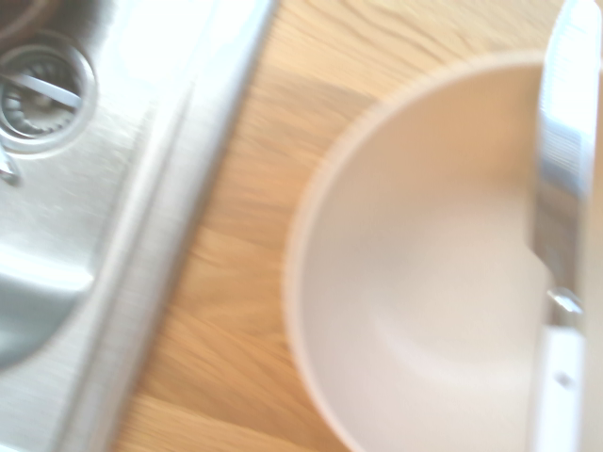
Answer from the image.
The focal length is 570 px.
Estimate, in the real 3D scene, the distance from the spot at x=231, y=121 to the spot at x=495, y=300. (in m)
0.175
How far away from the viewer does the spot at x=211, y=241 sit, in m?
0.320
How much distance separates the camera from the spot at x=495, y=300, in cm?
31.2
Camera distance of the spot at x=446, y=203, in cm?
30.5
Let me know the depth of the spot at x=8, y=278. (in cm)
32.3
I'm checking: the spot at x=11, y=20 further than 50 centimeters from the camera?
No.
